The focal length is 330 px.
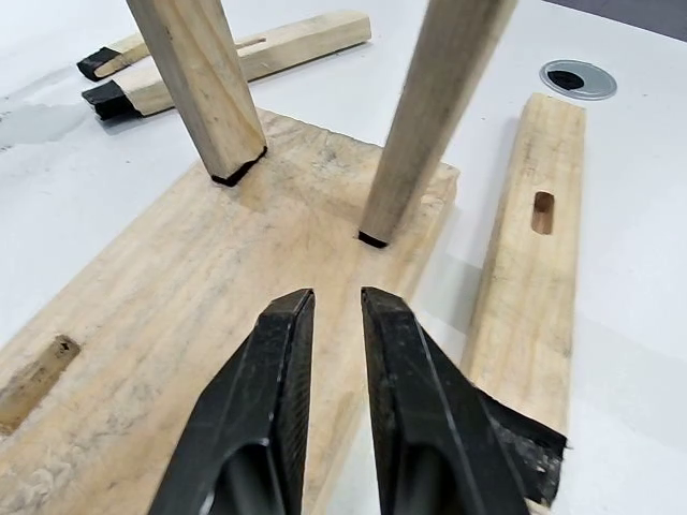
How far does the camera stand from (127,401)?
0.393ft

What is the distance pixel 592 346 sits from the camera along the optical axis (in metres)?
0.152

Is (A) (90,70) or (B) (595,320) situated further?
(A) (90,70)

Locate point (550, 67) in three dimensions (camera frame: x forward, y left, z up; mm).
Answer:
(270, -174, 175)

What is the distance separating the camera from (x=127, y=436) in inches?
4.49

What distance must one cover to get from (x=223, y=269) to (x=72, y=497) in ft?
0.308

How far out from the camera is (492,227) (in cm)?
18.9

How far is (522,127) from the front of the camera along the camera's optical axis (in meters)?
0.203

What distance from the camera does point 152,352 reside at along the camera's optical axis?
0.129m

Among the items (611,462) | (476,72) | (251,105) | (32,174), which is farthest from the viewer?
(32,174)

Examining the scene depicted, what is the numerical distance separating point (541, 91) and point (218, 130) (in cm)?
24.7

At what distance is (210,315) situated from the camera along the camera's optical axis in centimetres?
13.6

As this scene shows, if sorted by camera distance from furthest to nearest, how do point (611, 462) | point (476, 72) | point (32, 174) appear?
1. point (32, 174)
2. point (611, 462)
3. point (476, 72)

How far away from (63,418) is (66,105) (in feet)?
0.911

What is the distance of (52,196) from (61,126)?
3.22 inches

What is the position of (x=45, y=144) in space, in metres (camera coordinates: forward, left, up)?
(0.244, 0.223, 0.101)

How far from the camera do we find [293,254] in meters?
0.151

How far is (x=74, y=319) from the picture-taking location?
0.450 feet

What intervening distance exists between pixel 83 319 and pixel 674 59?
1.557 feet

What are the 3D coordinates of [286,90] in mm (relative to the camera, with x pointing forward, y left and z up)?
(266, 44, 152)

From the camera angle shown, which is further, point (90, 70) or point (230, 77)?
point (90, 70)

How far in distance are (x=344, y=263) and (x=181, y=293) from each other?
0.072 meters

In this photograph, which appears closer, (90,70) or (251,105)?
(251,105)
